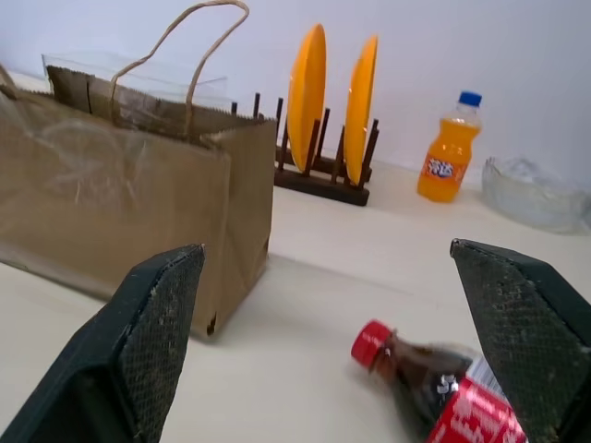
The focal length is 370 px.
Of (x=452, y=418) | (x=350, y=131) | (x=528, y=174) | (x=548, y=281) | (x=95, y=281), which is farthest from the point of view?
(x=528, y=174)

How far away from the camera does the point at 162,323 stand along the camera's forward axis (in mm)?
72

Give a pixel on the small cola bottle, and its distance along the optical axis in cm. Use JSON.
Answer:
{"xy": [434, 389], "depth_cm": 19.1}

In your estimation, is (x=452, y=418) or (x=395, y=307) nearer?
(x=452, y=418)

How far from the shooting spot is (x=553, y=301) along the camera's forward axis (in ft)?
0.218

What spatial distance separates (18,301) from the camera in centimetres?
24.1

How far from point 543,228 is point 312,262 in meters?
0.393

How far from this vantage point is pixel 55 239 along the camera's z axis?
249mm

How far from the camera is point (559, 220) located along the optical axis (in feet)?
1.748

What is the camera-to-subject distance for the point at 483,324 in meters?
0.089

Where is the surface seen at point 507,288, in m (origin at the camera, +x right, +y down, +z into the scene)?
(0.046, 0.014, 0.078)

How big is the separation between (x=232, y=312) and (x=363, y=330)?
0.094 metres

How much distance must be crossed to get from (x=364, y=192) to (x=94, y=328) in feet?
1.471

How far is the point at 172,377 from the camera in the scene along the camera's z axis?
0.077 m

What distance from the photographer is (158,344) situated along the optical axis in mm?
71

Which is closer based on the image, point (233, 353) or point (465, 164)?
point (233, 353)

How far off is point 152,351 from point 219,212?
0.469 ft

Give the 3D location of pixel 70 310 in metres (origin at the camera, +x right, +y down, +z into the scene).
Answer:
(-0.148, 0.058, 0.240)
